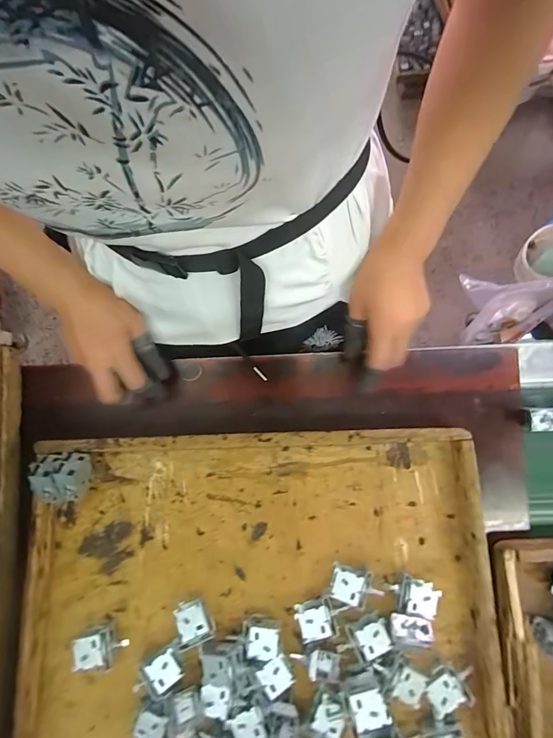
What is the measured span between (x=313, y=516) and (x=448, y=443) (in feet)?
0.592

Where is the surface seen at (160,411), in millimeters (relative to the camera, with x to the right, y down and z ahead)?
(-151, 55, 479)

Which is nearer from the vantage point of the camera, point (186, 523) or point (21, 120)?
point (21, 120)

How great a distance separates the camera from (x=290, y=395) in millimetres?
453

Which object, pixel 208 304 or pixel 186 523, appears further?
pixel 186 523

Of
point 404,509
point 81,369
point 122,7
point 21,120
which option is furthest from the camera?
point 81,369

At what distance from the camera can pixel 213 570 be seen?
1.358ft

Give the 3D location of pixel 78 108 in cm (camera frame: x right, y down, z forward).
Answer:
(-8.2, -10.7, 15.2)

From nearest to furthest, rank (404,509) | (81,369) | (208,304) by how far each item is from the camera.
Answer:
(208,304) < (404,509) < (81,369)

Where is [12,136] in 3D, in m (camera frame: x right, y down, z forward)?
(-0.118, -0.104, 0.164)

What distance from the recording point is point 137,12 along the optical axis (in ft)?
0.430

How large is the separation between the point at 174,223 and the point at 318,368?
0.273 m

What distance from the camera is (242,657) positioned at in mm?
375

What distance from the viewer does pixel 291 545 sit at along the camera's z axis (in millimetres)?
417

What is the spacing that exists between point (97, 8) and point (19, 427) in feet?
1.484

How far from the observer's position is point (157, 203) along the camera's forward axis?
210 mm

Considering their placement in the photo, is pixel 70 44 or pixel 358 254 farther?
pixel 358 254

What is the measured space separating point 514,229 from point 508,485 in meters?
1.021

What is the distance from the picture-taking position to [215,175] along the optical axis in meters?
0.189

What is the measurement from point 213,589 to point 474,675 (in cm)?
28.3

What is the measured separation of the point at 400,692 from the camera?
0.360 m

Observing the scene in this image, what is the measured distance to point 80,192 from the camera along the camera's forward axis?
7.64 inches

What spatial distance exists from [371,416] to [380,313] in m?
0.134
